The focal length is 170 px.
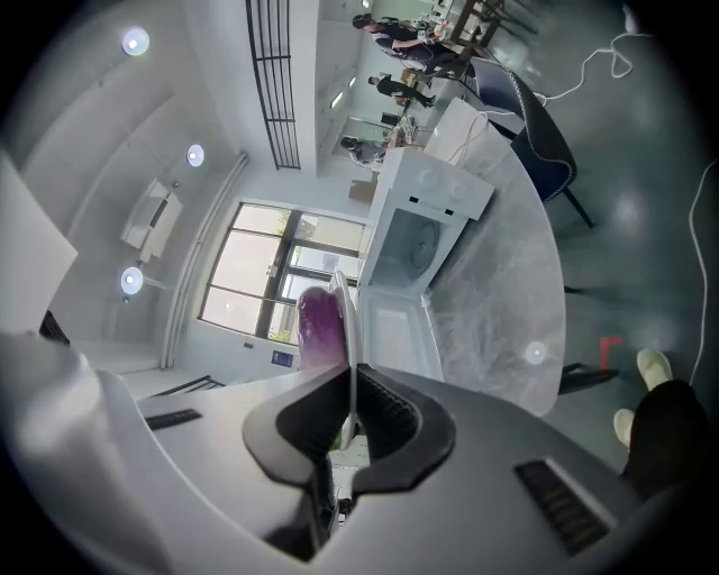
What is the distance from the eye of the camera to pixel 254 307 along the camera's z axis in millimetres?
3628

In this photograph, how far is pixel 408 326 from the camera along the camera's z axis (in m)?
0.52

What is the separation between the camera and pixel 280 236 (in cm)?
411.0

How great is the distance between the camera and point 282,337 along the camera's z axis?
3621mm

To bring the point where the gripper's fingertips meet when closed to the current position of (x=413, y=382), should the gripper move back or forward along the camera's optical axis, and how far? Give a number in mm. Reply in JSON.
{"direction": "back", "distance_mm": 28}

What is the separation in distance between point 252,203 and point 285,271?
2340 mm

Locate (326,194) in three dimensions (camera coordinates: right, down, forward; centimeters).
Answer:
(-87.2, -244.1, 422.0)

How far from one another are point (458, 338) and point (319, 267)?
13.024ft

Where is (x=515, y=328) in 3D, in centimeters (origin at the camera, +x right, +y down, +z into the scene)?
(29.2, 8.1, 24.6)

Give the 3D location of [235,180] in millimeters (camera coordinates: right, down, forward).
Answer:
(-3526, -3007, 3760)

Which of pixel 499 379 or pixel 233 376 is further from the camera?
pixel 233 376

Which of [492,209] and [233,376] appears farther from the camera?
[233,376]

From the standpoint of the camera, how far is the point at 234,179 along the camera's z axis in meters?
3.66

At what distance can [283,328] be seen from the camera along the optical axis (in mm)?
3668

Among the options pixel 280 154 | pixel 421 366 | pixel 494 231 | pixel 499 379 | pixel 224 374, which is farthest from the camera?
pixel 280 154

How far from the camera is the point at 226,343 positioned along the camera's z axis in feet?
10.47

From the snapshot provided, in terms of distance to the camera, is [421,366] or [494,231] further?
[421,366]

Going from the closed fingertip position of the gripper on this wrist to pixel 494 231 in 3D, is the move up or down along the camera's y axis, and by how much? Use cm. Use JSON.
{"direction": "up", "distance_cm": 17.8}

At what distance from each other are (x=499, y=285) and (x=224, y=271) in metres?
5.04

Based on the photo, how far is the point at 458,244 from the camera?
1.511ft

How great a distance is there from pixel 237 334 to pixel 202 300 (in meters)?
1.40

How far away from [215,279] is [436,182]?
503.4cm

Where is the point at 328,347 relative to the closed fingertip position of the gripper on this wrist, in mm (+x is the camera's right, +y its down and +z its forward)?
(-14, -9, 9)

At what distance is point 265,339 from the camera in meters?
3.43

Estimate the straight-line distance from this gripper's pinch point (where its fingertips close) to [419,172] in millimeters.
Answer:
382

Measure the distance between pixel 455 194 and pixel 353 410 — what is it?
1.436ft

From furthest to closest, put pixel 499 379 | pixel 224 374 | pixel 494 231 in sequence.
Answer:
pixel 224 374
pixel 494 231
pixel 499 379
